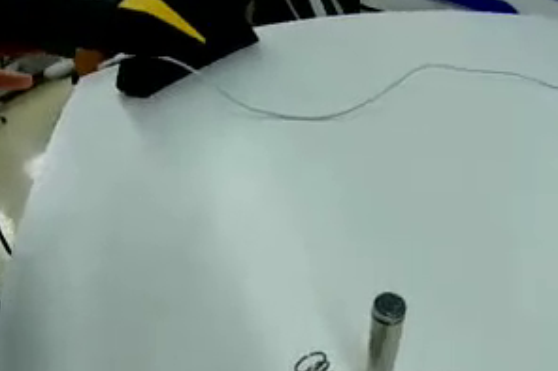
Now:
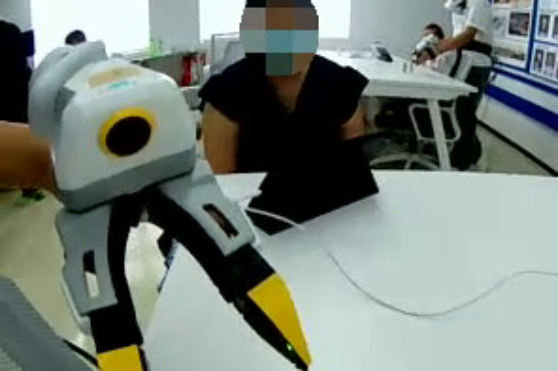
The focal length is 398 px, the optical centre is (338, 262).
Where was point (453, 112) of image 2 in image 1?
out of view
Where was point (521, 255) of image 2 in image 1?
[426, 61]
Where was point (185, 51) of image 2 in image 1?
hidden
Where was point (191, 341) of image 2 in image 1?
[67, 212]
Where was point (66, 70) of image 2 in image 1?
moved
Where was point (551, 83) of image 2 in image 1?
out of view
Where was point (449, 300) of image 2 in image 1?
[355, 101]
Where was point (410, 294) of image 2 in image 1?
[308, 104]
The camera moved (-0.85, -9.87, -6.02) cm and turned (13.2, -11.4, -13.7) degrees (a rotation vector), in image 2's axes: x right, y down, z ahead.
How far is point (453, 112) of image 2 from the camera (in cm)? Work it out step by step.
Match in image 1: out of view, so can't triangulate
Depth by eye: about 233.0 cm
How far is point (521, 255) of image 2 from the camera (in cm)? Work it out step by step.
Match in image 1: (426, 61)
Lens distortion: too large to triangulate
Depth by eye: about 53.0 cm
